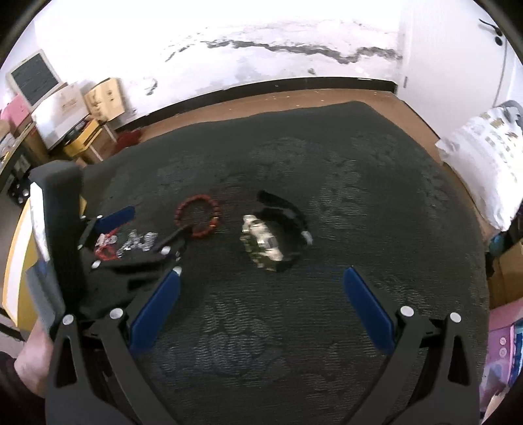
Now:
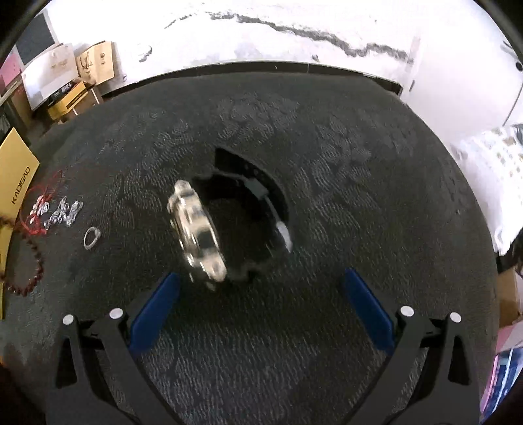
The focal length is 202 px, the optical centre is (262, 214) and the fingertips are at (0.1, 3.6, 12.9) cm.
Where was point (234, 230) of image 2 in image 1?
[278, 238]
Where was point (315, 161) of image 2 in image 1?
[321, 188]
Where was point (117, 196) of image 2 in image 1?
[188, 226]
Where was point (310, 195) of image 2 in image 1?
[319, 212]
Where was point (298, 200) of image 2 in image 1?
[313, 216]
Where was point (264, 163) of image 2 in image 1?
[289, 194]
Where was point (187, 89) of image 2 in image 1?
[217, 136]
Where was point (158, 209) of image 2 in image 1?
[225, 232]
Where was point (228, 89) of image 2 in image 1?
[251, 135]
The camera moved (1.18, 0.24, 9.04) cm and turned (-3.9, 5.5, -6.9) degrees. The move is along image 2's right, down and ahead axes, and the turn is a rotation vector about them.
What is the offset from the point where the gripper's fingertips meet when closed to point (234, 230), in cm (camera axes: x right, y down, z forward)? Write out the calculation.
Match in image 1: (278, 238)
Lens distortion: small
With the camera's turn undone = (278, 238) rotated by (3.9, -5.5, 6.9) degrees = (256, 225)
Shift in x = 256 - 234 = 22 px
Pixels from centre = 256 - 262 = -6 px
Depth = (focal length · move right - pixels from centre · move ahead) / shift = (202 · 1.18 - (-6) · 9.04) / 22 = (238.36 - (-54.24)) / 22 = 292.6 / 22 = 13.3 cm
Right of the camera = (x - centre x) · depth / focal length = (234 - 262) · 13.3 / 202 = -1.8 cm
Down from the camera = (y - centre y) · depth / focal length = (230 - 214) · 13.3 / 202 = 1.1 cm
From the fingertips = (right, down, depth) - fingertips = (-1.8, 1.1, 13.3) - (0.1, 3.6, 12.9) = (-1.9, -2.5, 0.4) cm
Would the fingertips close on that exact spot? no
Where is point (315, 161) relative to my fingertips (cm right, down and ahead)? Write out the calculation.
Match in image 1: (321, 188)
Lens distortion: too large to triangulate
Depth by eye ≈ 15.9 cm
Right of the camera ≈ 4.4 cm
Down from the camera ≈ -4.4 cm
From the fingertips = (right, down, depth) - fingertips = (4.4, -4.4, 15.9) - (0.1, 3.6, 12.9) = (4.3, -8.0, 3.0) cm
Would the fingertips close on that exact spot? no
